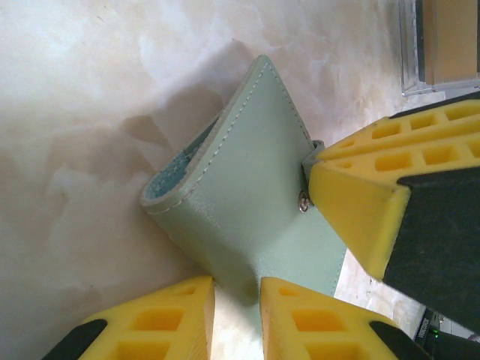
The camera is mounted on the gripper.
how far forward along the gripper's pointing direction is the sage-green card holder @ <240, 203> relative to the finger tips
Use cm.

0.6

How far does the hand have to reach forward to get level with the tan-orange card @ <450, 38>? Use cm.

22.2

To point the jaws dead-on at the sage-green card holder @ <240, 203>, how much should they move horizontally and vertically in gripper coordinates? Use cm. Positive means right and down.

[0.1, -2.8]

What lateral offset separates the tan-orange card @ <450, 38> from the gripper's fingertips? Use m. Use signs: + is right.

0.189

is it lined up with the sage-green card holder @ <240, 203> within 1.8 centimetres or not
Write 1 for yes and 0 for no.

0

